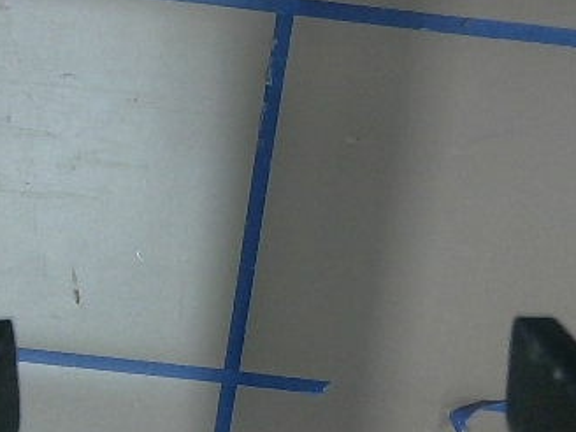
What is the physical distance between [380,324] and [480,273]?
6.7 cm

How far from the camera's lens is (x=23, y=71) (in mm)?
451

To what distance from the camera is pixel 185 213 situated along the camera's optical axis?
48.5 centimetres

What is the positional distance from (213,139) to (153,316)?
0.383 feet

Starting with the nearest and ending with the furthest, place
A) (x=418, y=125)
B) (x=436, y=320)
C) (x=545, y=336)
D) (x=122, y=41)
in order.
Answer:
(x=545, y=336) < (x=122, y=41) < (x=418, y=125) < (x=436, y=320)

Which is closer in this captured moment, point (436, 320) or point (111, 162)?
point (111, 162)

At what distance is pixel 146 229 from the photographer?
485 millimetres

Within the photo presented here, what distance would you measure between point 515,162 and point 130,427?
0.286 meters

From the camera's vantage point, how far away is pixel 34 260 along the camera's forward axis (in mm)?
484

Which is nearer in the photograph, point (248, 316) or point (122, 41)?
point (122, 41)

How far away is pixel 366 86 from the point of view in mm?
474

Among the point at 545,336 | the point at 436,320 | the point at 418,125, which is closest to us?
the point at 545,336

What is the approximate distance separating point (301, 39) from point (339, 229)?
0.379 feet

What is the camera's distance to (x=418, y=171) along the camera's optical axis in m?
0.490

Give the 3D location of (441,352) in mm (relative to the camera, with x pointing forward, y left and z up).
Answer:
(522, -93, -82)

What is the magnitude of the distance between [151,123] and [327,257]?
0.133 m

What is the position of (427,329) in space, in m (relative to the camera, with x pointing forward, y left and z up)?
(0.518, -0.084, -0.068)

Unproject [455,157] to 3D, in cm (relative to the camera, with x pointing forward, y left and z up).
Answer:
(49.0, -9.7, 3.5)

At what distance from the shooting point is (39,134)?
462 millimetres

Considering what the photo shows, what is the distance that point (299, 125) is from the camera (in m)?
0.476

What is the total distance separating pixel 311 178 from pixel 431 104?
8.1 centimetres

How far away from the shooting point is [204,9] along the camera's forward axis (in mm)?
452
